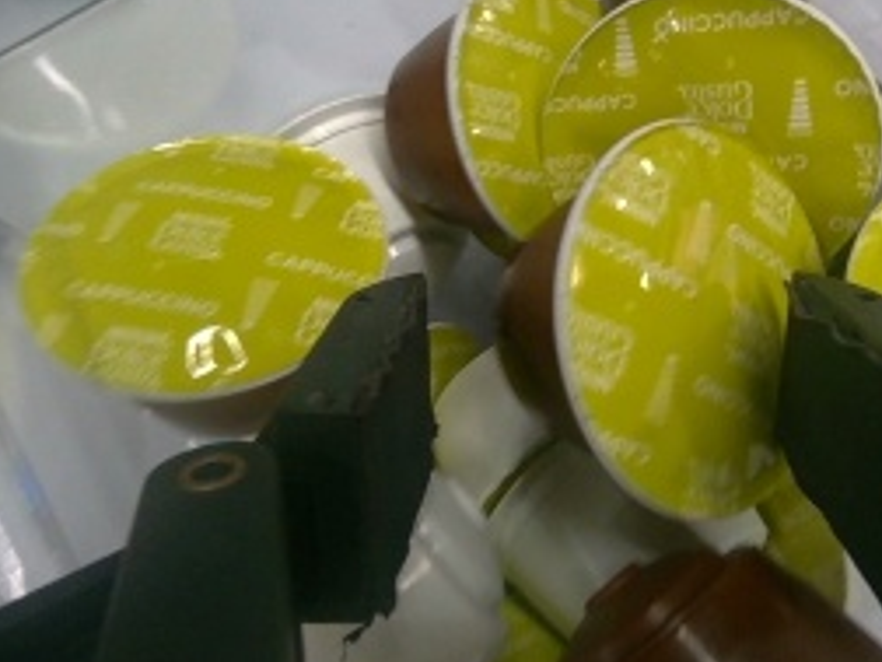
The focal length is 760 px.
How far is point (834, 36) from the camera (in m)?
0.108
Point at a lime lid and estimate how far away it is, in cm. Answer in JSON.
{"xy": [687, 239], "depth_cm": 9.1}
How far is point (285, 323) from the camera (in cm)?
10.8
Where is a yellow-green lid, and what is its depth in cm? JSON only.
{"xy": [201, 257], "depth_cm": 11.2}
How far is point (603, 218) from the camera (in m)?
0.087
